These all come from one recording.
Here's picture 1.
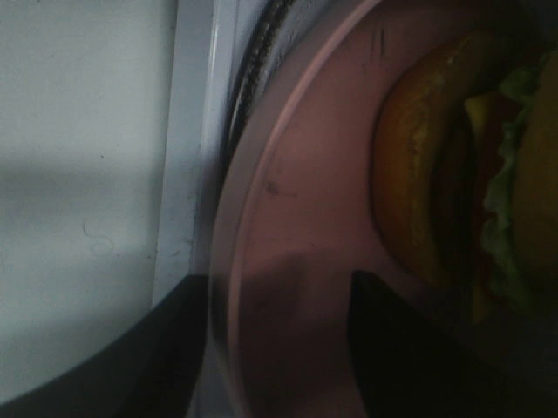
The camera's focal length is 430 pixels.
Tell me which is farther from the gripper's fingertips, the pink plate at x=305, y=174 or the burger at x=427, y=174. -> the burger
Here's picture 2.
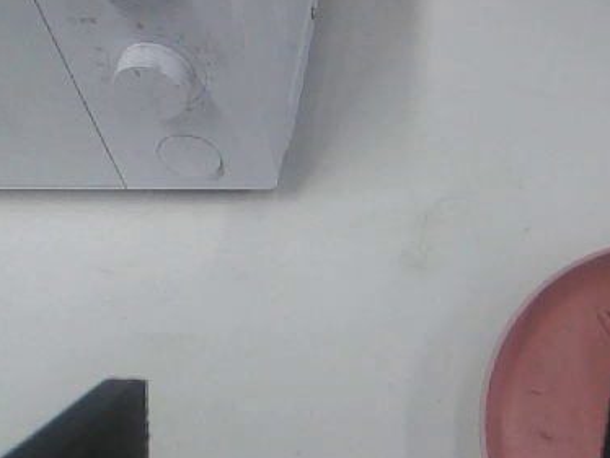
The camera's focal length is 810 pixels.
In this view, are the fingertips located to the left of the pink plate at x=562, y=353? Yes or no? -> yes
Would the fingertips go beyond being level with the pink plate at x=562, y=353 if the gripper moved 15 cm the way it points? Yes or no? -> no
